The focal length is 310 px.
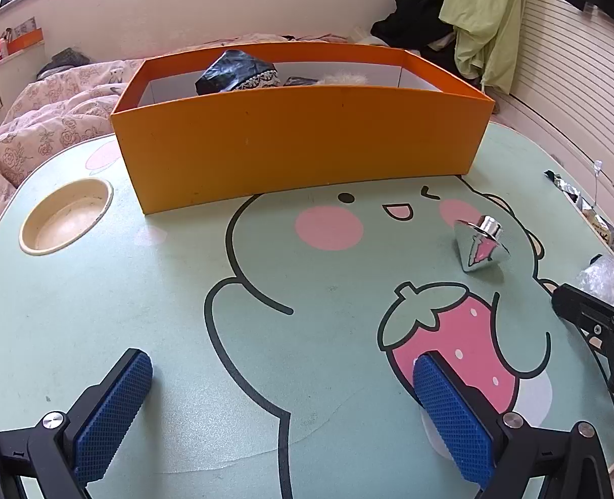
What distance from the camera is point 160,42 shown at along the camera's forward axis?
3.369ft

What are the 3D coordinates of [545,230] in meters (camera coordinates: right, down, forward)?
(0.187, -0.018, 0.191)

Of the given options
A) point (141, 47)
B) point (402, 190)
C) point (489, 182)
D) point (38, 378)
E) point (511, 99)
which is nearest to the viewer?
point (38, 378)

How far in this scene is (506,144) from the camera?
294 millimetres

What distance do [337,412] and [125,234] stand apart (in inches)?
5.72

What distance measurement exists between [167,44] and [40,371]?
4.707 feet

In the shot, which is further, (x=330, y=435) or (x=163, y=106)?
(x=163, y=106)

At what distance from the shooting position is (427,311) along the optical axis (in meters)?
0.135

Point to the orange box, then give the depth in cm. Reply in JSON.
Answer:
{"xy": [297, 148], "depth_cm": 16.6}

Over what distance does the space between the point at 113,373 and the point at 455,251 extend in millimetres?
174

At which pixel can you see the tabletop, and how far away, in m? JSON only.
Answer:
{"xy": [132, 290], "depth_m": 0.131}

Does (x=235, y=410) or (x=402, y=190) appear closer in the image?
(x=235, y=410)

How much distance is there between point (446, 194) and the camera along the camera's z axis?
0.665ft

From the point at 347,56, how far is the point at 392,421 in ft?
0.927

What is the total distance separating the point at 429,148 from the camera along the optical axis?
192mm

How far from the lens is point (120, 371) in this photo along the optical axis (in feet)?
0.272

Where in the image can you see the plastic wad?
[601, 280]

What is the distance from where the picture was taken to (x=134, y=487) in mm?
72

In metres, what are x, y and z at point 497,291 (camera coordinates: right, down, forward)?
(0.105, 0.021, 0.146)

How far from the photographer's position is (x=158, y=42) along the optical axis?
40.16 inches
